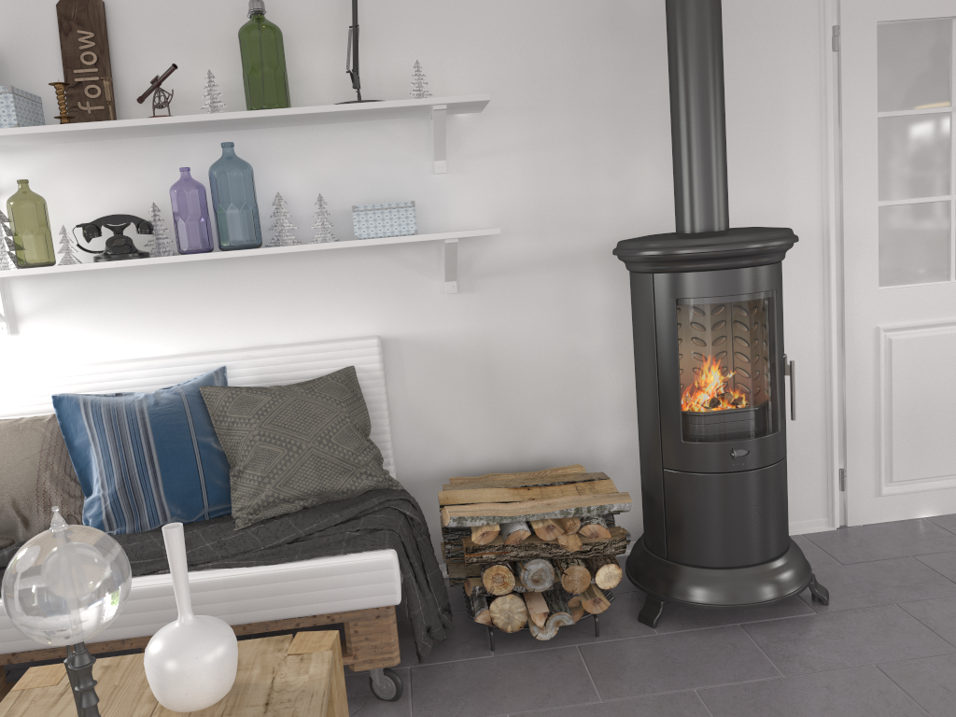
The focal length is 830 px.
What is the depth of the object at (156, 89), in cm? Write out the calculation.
Edge pixels: (173, 63), (165, 116)
True span ≈ 16.9 cm
Span in the image = sqrt((173 - 165)^2 + (116 - 63)^2) = 54 px
Depth = focal length * true span / span in the image = 830 * 16.9 / 54 = 259.8 cm
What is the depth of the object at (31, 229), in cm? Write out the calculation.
Edge pixels: (22, 179), (36, 267)
True span ≈ 27.7 cm
Span in the image = sqrt((36 - 22)^2 + (267 - 179)^2) = 89 px
Depth = focal length * true span / span in the image = 830 * 27.7 / 89 = 258.3 cm
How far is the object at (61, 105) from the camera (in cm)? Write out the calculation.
Edge pixels: (59, 81), (64, 124)
True span ≈ 13.2 cm
Span in the image = sqrt((64 - 59)^2 + (124 - 81)^2) = 43 px
Depth = focal length * true span / span in the image = 830 * 13.2 / 43 = 254.8 cm
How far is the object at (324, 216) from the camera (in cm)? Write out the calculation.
Edge pixels: (319, 193), (317, 243)
True span ≈ 16.3 cm
Span in the image = sqrt((319 - 317)^2 + (243 - 193)^2) = 50 px
Depth = focal length * true span / span in the image = 830 * 16.3 / 50 = 270.6 cm
